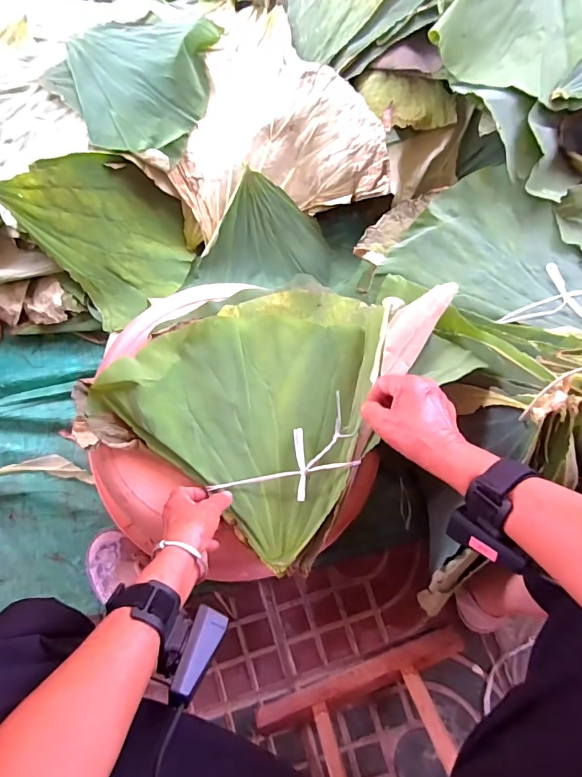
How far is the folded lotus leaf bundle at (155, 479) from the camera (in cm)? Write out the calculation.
Edges: (146, 309), (320, 551)
Real size ≈ 37.5 cm
Size in the image = √((320 - 146)² + (551 - 309)²) = 298 px
Focal length ≈ 430 px
Depth = focal length × real size / size in the image = 430 × 37.5 / 298 = 54.1 cm
